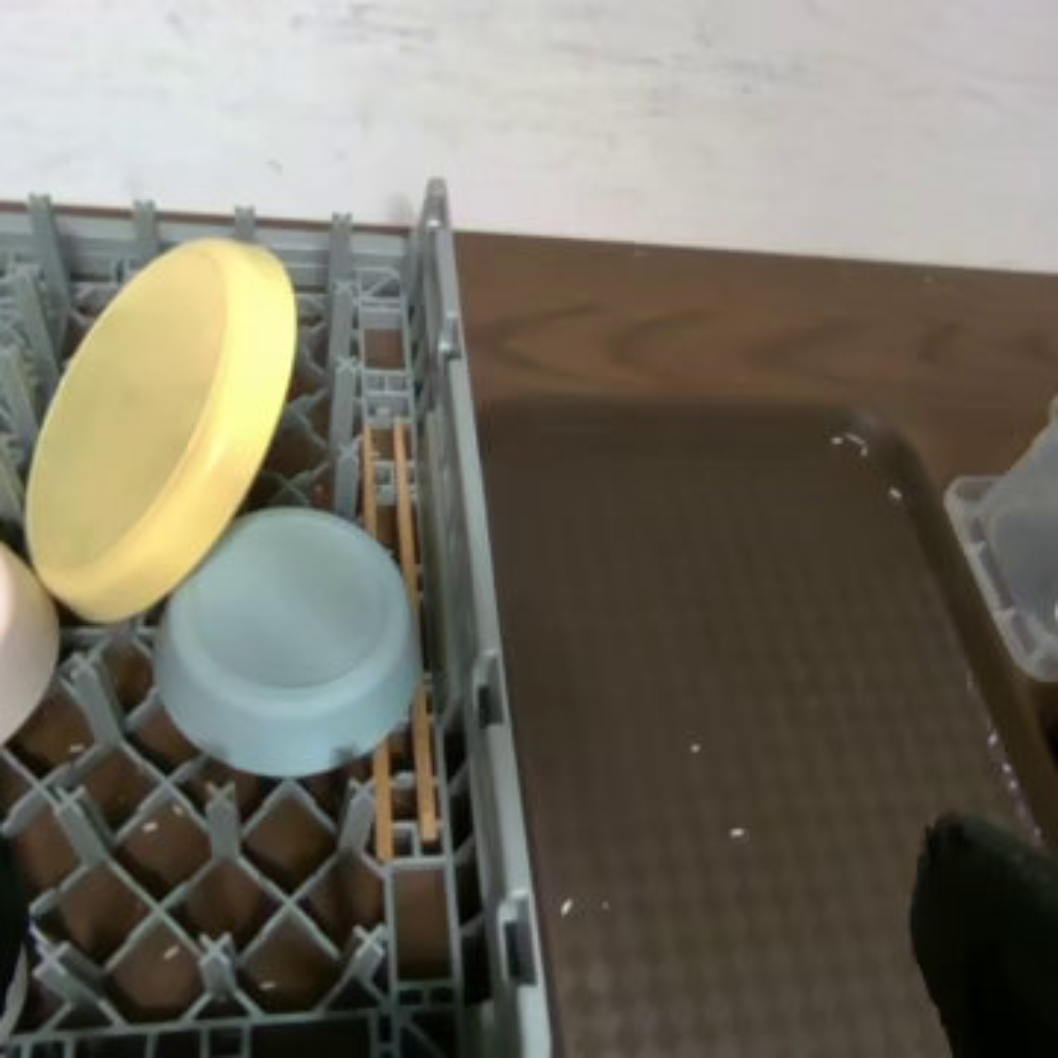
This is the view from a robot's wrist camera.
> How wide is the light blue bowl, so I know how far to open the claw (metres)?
Looks like 0.104 m.
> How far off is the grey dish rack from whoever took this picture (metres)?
The grey dish rack sits about 0.417 m away.
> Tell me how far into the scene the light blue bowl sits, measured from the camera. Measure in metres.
Its depth is about 0.379 m.
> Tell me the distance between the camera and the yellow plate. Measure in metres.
0.397 m, roughly.
